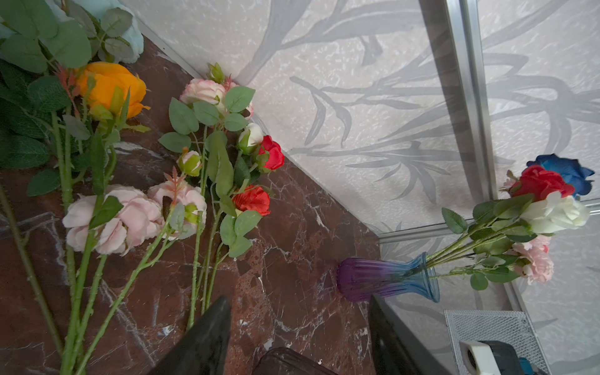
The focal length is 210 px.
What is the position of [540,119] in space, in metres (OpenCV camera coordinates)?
(0.488, -0.127, 0.424)

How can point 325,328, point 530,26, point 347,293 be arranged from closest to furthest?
1. point 530,26
2. point 325,328
3. point 347,293

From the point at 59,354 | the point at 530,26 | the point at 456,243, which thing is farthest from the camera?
the point at 456,243

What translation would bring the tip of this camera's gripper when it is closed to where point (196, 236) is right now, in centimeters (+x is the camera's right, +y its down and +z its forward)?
(-14.2, 1.4, 20.0)

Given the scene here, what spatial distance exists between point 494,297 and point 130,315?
2.970 ft

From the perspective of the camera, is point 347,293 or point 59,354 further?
point 347,293

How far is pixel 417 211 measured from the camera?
0.756 m

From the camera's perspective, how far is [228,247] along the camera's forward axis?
34.9 centimetres

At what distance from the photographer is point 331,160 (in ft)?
1.927

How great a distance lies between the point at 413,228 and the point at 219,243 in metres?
0.800

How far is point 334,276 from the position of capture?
0.565 meters

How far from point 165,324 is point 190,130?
0.248m

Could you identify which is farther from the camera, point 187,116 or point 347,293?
point 347,293

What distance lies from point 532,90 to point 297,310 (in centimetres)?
59.0

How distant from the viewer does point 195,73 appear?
1.283ft

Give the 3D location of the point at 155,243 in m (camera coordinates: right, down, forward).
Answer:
(-0.165, 0.061, 0.240)

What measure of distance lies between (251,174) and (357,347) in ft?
1.733

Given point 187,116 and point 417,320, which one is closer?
point 187,116

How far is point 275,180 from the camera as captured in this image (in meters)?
0.483

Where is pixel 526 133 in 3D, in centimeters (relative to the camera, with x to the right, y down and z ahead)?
(49.3, -10.8, 45.4)

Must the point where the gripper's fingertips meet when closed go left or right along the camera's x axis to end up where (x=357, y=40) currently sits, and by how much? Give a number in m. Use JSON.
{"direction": "right", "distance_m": 0.099}

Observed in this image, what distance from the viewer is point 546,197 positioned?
0.280 metres

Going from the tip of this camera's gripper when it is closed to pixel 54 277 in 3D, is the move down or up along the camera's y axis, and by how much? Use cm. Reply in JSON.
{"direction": "down", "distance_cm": 3.2}

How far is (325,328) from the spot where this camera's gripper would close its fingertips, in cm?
47.0

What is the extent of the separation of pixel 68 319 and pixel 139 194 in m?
0.126

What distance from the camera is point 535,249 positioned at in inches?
17.37

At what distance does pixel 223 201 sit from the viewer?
1.016ft
